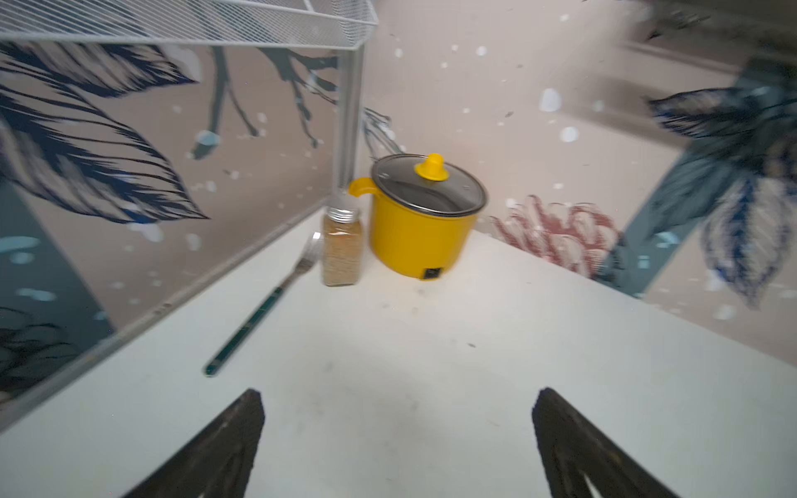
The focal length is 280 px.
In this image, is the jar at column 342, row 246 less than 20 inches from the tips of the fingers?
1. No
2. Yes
2.

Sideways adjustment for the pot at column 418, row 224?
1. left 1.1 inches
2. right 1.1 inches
2.

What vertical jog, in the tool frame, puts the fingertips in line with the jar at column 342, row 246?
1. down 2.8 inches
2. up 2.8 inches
1.

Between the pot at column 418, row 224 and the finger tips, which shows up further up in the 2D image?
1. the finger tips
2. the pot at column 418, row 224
2.

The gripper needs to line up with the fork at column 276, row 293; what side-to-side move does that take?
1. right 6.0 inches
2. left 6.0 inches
2.

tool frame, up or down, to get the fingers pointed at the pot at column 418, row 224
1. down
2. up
1.

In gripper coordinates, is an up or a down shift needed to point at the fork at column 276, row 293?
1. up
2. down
2.

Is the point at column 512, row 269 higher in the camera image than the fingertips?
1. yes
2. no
1.

